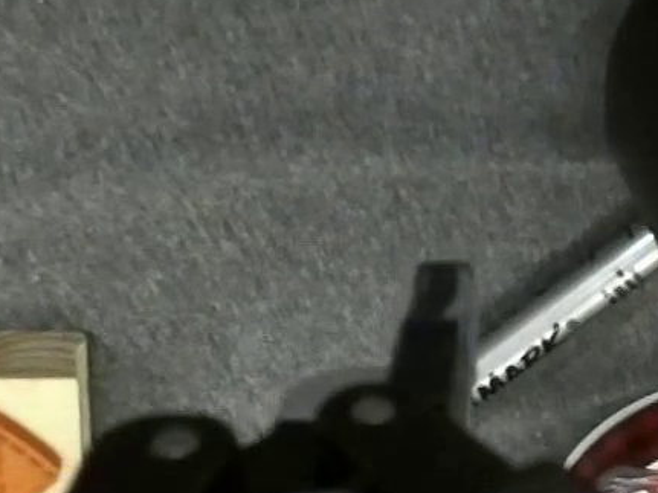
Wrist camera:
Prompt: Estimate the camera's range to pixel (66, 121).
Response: 27.2 cm.

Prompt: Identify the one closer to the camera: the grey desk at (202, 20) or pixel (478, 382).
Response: The grey desk at (202, 20).

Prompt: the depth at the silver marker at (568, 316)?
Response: 29.6 cm.

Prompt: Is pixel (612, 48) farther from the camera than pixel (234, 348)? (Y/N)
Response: N.

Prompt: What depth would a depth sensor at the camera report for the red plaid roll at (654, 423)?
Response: 32.4 cm.

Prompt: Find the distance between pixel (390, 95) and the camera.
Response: 27.0 cm.

